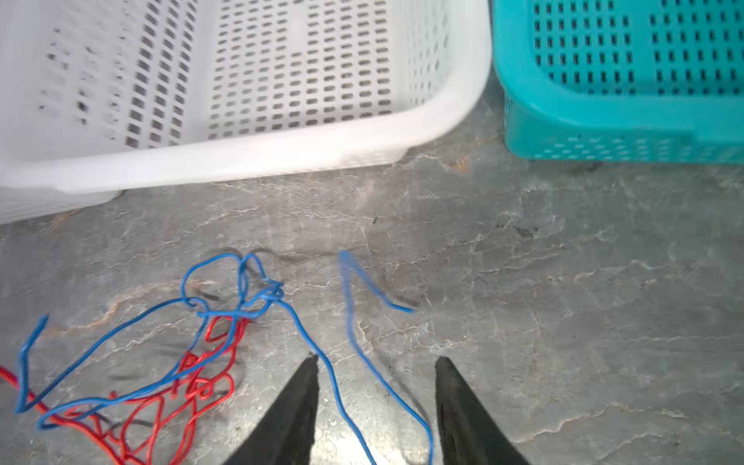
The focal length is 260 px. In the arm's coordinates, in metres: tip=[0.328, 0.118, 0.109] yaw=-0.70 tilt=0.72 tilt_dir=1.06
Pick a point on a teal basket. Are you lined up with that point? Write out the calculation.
Teal basket: at (621, 76)
Going straight down, the gripper lands at: (395, 331)
Error right in the picture ≈ 0.173 m
Error up in the picture ≈ 0.170 m
Picture right, in the arm's axes = (cos(yaw), sin(yaw)) = (cos(-0.70), sin(-0.70)) = (0.765, -0.644)
Picture up, in the arm's axes = (-sin(yaw), cos(yaw)) = (0.644, 0.765)
Move = error right · picture right + error up · picture up = 0.173 · (0.765, -0.644) + 0.170 · (0.644, 0.765) = (0.242, 0.019) m
Goal = tip + move = (0.328, 0.118) + (0.242, 0.019) = (0.570, 0.137) m
Distance to move = √(0.242² + 0.019²) = 0.243 m
Lined up (within 0.02 m)? 0.243 ≥ 0.02, so no
